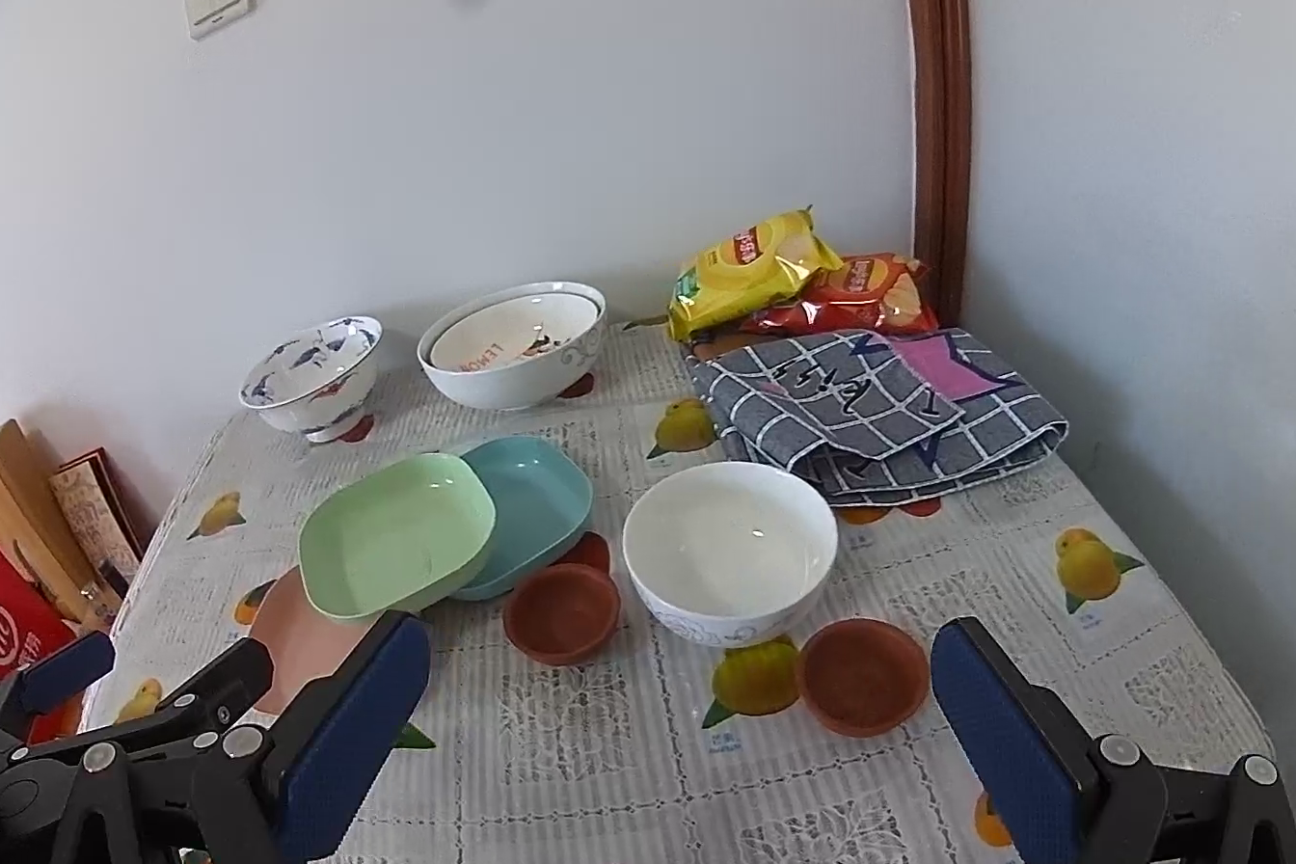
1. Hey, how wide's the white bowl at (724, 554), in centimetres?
Approximately 12.1 cm
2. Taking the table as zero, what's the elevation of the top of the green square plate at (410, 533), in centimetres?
Approximately 5.3 cm
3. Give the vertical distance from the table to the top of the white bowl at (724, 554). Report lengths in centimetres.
Approximately 5.9 cm
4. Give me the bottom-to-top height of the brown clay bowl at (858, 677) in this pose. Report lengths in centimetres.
Approximately 2.8 cm
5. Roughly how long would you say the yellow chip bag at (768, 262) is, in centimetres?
Approximately 16.7 cm
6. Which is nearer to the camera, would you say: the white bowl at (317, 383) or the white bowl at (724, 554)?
The white bowl at (724, 554)
